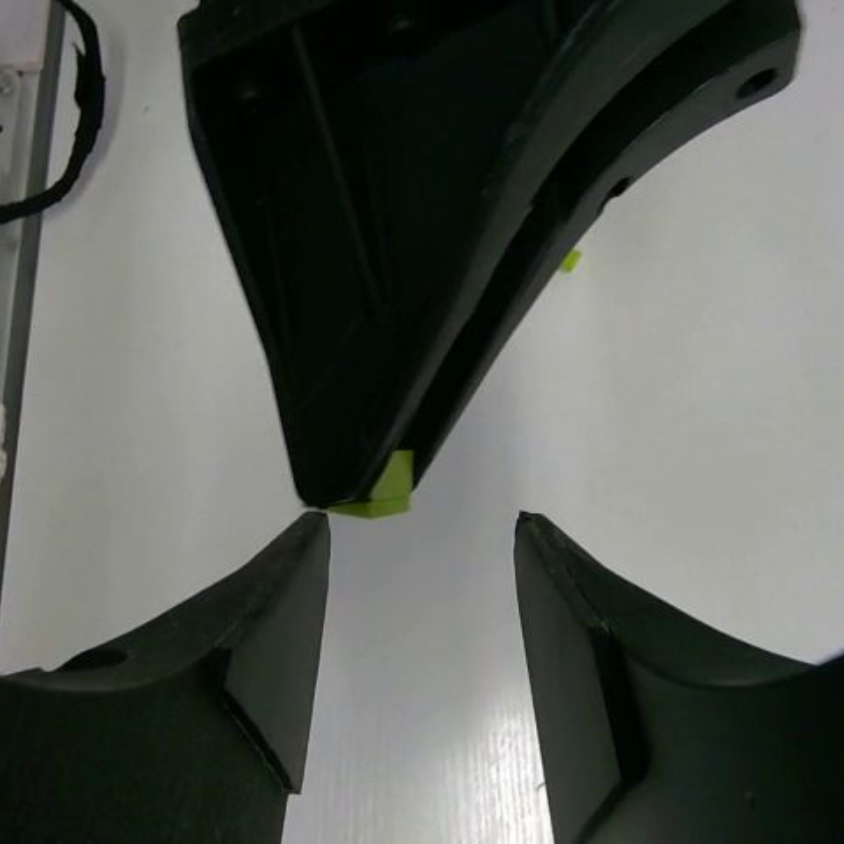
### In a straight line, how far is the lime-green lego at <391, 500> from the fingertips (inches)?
0.7 in

